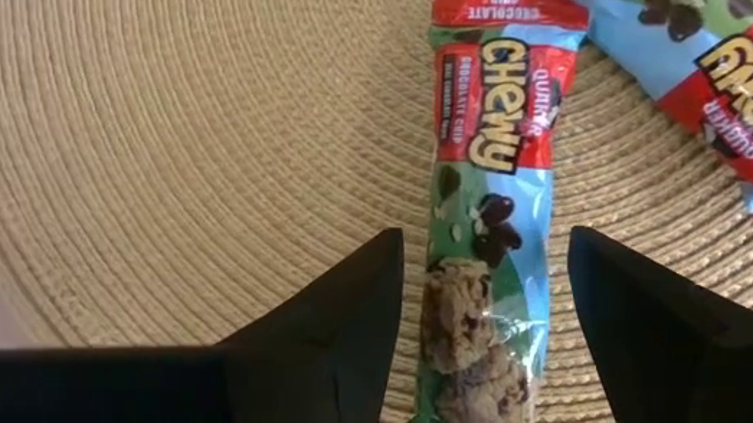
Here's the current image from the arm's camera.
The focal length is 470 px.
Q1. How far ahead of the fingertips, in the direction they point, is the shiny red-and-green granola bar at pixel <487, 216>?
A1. 6 mm ahead.

